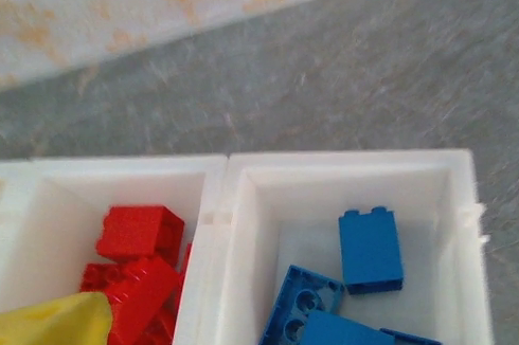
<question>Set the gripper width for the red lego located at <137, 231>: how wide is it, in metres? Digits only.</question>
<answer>0.032</answer>
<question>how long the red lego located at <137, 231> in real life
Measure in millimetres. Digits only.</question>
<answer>47</answer>
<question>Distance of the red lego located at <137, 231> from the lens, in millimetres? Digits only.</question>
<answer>253</answer>
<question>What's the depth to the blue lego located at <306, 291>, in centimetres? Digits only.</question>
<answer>22.8</answer>
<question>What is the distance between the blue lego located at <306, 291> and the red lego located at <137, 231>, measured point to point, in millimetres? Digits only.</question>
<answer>112</answer>
